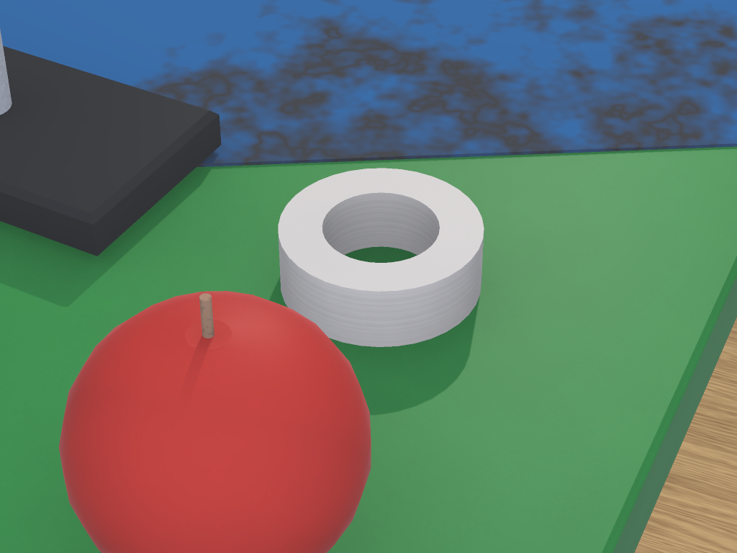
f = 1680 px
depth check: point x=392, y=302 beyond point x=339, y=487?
Yep.
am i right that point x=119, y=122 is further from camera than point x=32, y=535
Yep.
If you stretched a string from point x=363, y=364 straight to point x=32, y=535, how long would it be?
Around 3.9 in, point to point.
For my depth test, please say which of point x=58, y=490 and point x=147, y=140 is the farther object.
Point x=147, y=140, I'd say.
